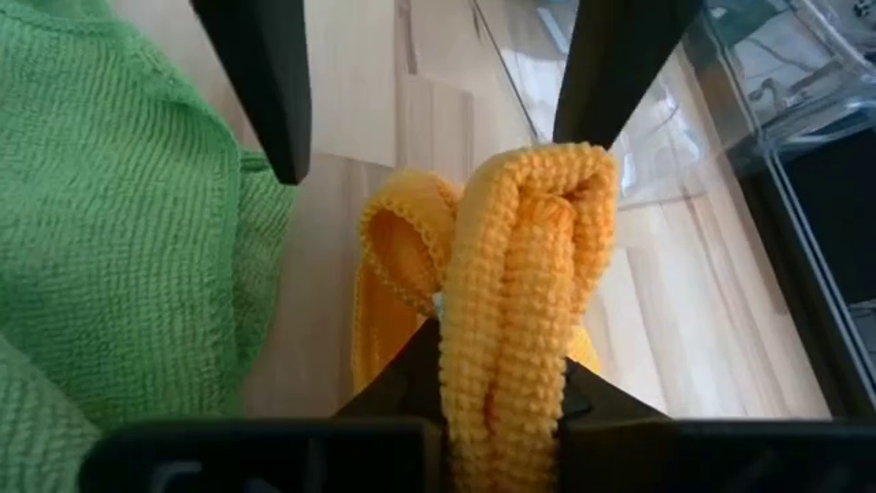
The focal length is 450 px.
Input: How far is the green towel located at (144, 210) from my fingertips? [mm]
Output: About 82 millimetres.
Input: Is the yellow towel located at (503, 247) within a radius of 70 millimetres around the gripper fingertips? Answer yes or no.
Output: Yes.
